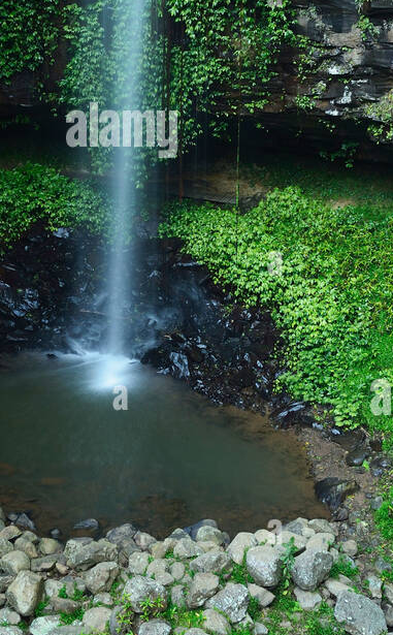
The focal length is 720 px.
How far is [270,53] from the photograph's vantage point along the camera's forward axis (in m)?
10.9

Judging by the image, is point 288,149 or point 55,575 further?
point 288,149

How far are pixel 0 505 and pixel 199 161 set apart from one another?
21.8ft

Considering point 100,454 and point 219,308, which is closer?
point 100,454

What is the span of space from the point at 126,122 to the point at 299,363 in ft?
16.5

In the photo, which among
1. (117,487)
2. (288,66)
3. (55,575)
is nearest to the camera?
(55,575)

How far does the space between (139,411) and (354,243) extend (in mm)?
3985

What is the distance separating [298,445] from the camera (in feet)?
33.0

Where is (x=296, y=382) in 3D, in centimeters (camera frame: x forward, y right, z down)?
(1050, 134, 82)

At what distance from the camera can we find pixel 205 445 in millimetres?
10048

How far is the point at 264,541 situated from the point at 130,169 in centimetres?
693

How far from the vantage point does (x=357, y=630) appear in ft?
22.8

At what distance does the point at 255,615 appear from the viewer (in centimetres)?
703

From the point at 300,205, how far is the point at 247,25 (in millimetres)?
2981

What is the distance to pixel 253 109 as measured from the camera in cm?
1139

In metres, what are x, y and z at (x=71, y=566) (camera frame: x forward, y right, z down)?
(7.60, -1.25, 2.37)

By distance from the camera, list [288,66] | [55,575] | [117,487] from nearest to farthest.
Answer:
[55,575] → [117,487] → [288,66]

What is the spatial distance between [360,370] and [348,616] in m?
3.65

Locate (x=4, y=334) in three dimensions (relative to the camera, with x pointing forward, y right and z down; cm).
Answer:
(1201, -318, 25)

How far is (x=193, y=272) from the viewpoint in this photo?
1212 cm

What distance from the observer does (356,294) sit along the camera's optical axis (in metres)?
10.5

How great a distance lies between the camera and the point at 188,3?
11.0 meters

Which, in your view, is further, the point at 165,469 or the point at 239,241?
the point at 239,241
